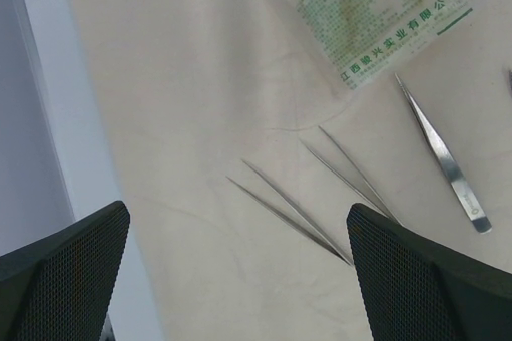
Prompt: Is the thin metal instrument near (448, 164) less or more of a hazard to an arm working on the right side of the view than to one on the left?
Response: more

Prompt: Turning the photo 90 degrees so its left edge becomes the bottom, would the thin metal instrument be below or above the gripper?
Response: above

